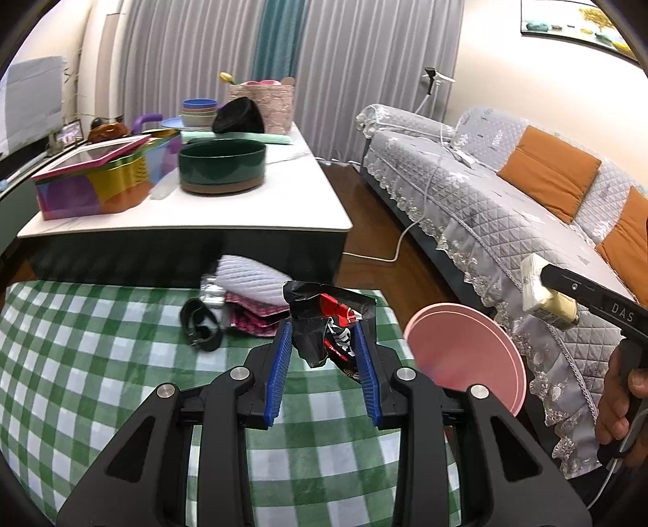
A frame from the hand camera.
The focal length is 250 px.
farther from camera (the surface at (267, 178) vs the surface at (197, 193)) ... surface at (267, 178)
nearer of the surface at (262, 379) and the surface at (329, 319) ... surface at (262, 379)
the surface at (372, 247) distance from lens (cm) ... 104.6
3D distance between the surface at (267, 178) and the surface at (329, 319) (cm) ... 33.6
lens-to-surface at (130, 295) distance (cm) ... 26.8
depth to the surface at (326, 198) (cm) ... 36.2
real distance the surface at (372, 247) to the surface at (262, 379) (cm) ... 100.2
